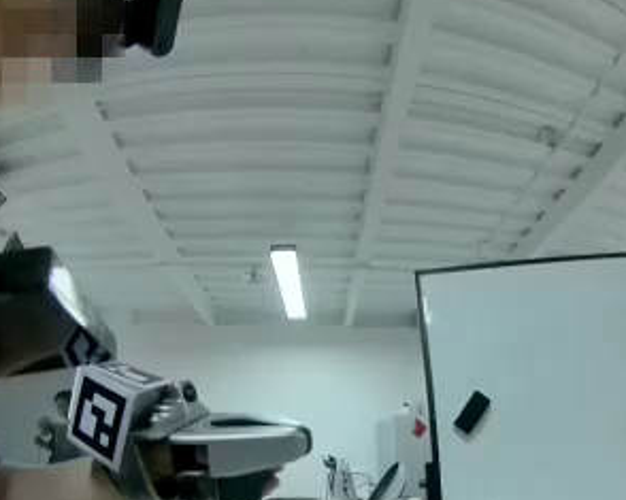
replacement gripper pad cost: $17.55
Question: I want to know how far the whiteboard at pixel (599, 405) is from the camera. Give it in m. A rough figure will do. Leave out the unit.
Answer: 0.6

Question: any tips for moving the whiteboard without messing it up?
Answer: Hold it by the frame and keep your hands off the writing surface.

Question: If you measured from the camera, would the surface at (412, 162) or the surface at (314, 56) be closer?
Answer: surface at (314, 56)

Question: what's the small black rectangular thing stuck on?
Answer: The whiteboard

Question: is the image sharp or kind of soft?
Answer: It's fairly soft and low-res, with fine details blurred.

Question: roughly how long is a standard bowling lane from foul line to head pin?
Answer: It's 60 feet, or about 18.3 metres.

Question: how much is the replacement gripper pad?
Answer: $17.55

